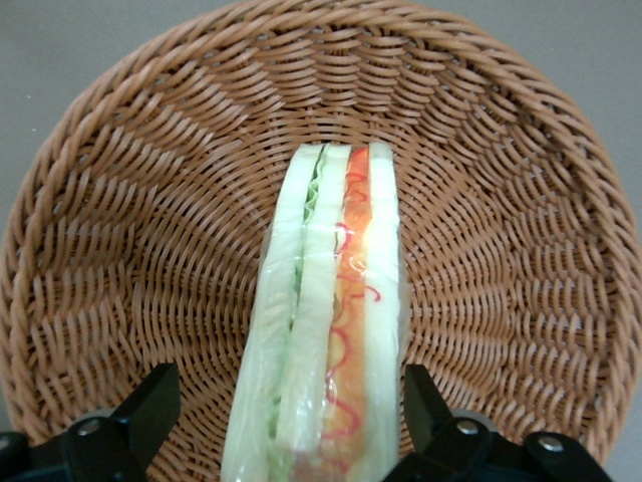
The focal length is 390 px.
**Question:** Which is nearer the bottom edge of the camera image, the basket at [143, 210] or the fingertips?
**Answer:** the fingertips

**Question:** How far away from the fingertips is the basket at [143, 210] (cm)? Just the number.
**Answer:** 11.7

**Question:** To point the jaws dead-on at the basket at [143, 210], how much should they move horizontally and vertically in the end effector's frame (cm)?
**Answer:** 8.2 to the left / 6.4 up

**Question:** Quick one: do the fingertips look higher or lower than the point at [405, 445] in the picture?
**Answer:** higher

